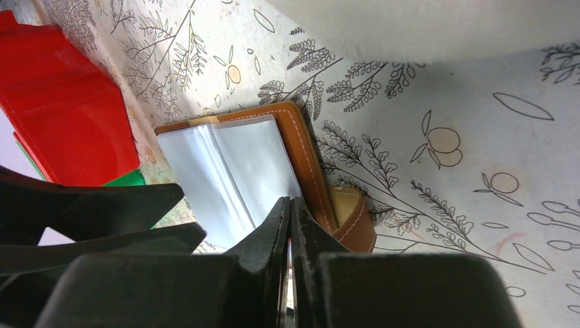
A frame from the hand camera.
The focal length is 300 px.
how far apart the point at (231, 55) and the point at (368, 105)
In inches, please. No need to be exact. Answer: 3 inches
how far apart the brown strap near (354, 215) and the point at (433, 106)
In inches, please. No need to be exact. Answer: 2 inches
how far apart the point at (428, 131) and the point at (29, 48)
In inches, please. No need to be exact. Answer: 14 inches
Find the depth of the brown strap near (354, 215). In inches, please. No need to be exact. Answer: 5 inches
